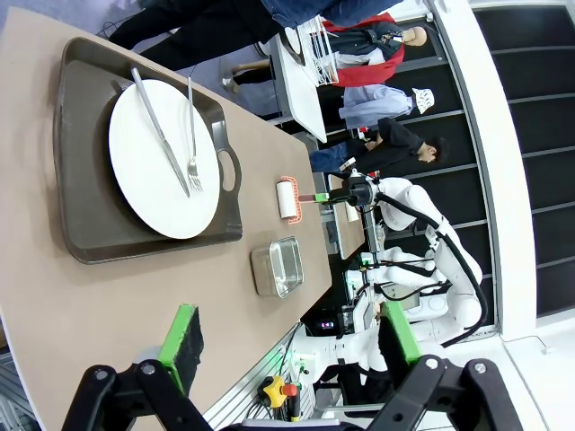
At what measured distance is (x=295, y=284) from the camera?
81.3cm

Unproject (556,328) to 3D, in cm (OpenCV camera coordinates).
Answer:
(299.3, 119.7, 258.2)

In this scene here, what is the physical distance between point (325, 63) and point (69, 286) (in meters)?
2.045

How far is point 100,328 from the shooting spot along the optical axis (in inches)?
12.88

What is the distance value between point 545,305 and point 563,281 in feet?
1.223

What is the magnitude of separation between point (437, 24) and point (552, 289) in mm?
3582

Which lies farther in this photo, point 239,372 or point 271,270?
point 271,270

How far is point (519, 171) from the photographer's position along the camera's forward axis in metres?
3.020

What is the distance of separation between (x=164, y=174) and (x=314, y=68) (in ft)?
5.152

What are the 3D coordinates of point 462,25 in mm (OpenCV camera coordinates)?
(2160, -2401, 3101)

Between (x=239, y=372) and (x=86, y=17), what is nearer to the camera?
(x=239, y=372)

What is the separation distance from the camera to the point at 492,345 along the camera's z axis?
290.7 cm

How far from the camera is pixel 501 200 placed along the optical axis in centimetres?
311.9

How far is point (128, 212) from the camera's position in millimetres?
408

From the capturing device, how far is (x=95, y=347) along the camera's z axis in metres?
0.313

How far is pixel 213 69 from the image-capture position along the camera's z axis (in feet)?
7.669

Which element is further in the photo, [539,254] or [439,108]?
[439,108]

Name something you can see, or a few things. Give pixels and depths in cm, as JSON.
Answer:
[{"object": "plate", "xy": [163, 157], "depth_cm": 47.8}]
